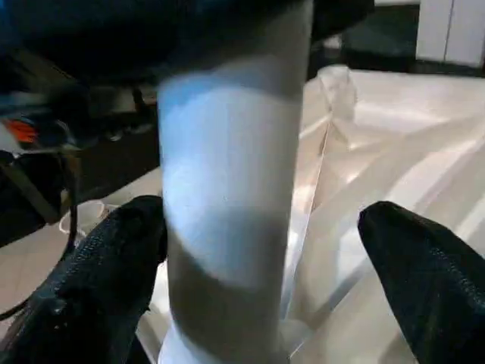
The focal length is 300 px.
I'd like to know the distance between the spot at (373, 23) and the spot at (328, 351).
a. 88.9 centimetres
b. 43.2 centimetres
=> a. 88.9 centimetres
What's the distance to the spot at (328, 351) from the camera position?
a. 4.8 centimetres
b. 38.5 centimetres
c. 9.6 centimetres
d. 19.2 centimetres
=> d. 19.2 centimetres
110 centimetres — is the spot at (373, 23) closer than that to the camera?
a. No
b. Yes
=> b. Yes
